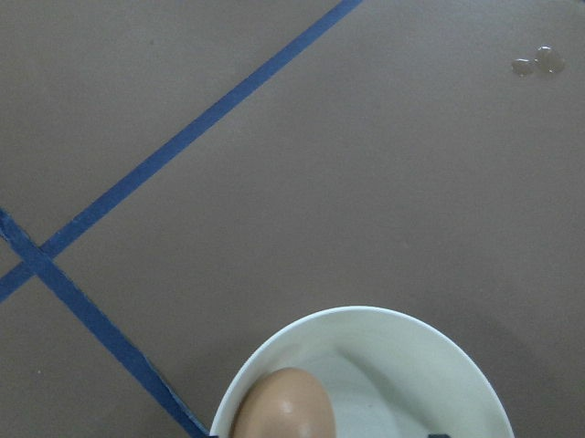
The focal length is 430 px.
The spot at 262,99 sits 10.2 in from the camera.
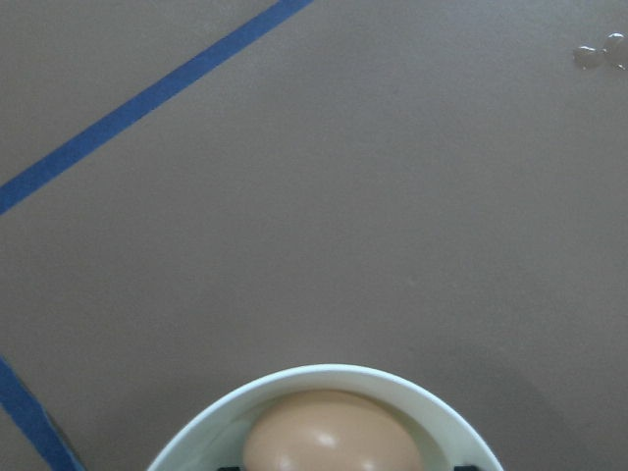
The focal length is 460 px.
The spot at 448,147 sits 8.4 in from the camera.
